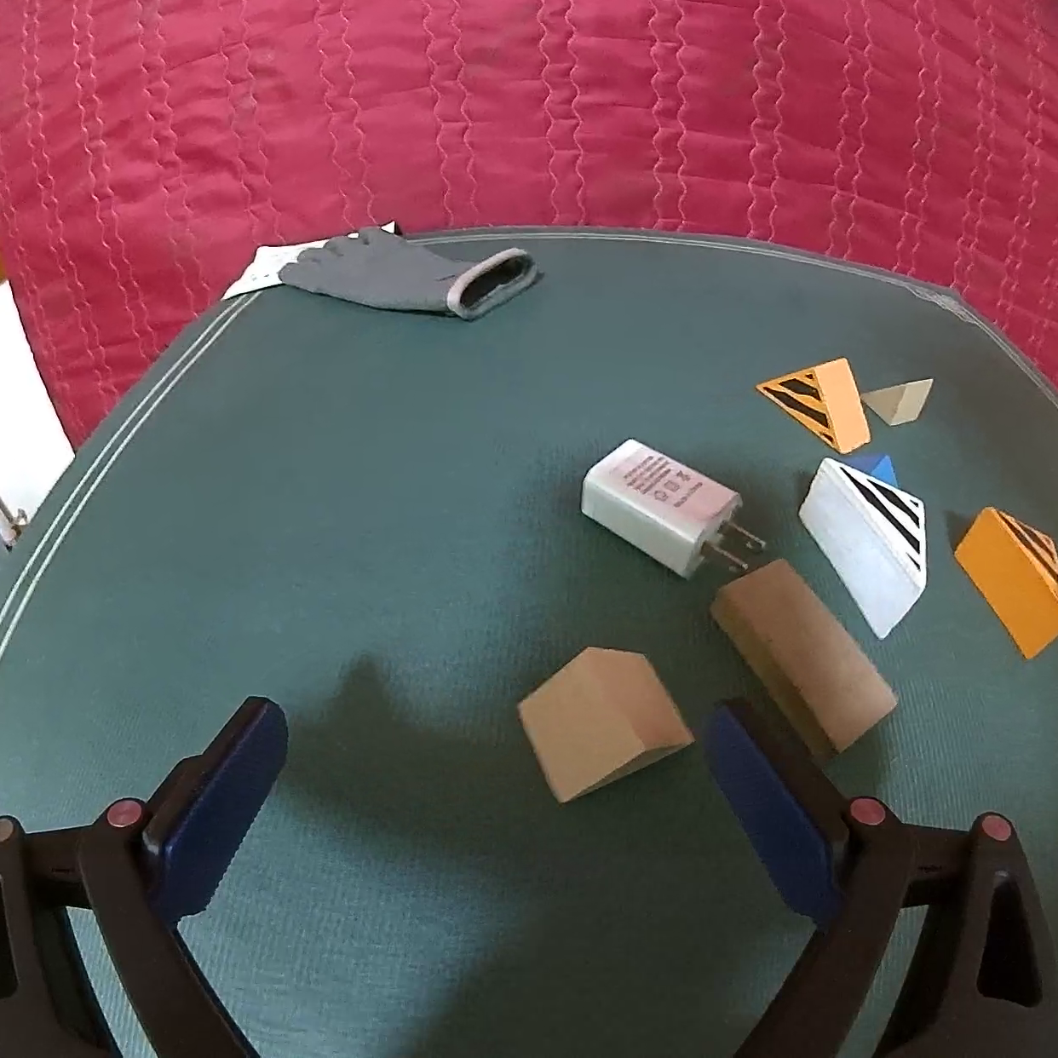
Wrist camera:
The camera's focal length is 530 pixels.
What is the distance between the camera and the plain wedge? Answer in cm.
The range from the camera to the plain wedge is 11.2 centimetres.

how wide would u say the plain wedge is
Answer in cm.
The physical width of the plain wedge comes out to 3.7 centimetres.

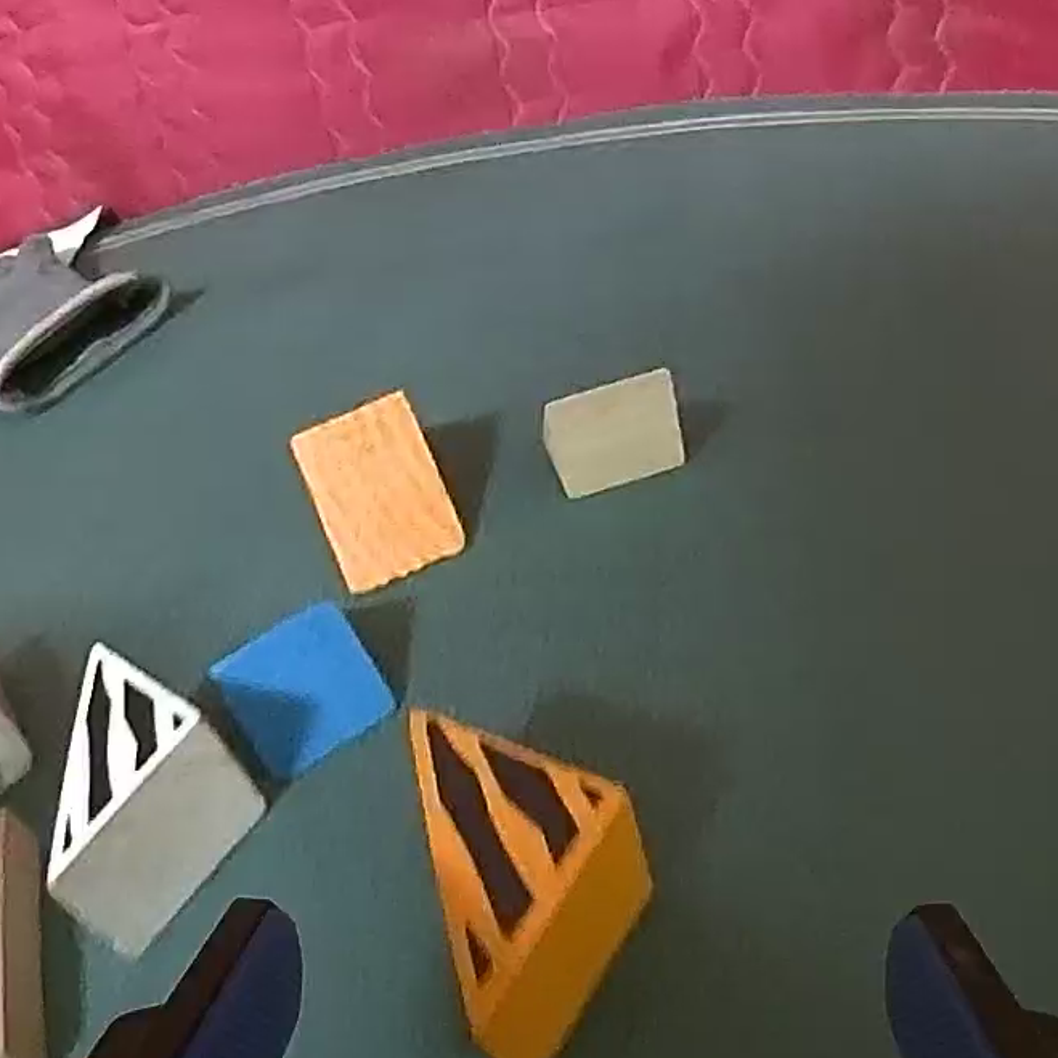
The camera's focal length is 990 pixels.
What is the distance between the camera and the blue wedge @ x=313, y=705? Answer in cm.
The range from the camera to the blue wedge @ x=313, y=705 is 19.1 centimetres.

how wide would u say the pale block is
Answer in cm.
The physical width of the pale block comes out to 3.2 centimetres.

